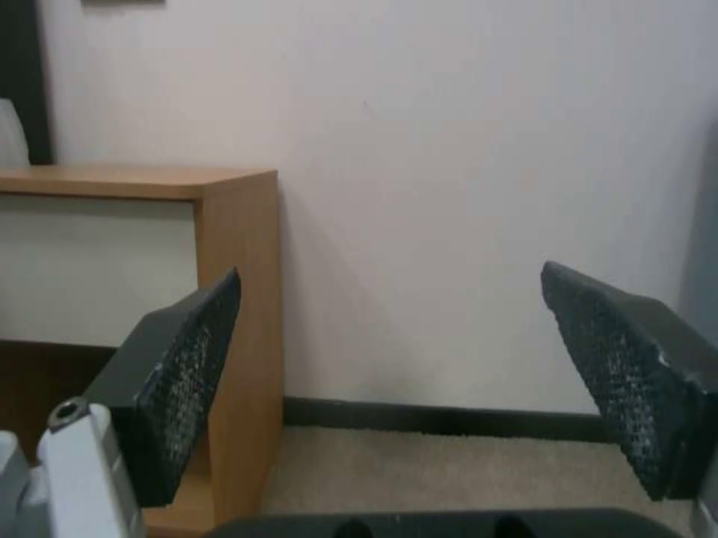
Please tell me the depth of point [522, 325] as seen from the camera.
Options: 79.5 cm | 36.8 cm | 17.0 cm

79.5 cm

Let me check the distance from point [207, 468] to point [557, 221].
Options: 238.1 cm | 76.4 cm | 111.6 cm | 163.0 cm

76.4 cm

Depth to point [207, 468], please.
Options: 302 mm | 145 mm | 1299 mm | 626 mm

626 mm

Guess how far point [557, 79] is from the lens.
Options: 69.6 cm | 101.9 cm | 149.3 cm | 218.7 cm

69.6 cm

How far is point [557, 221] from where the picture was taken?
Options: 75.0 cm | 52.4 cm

75.0 cm

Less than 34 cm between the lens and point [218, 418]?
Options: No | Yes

No

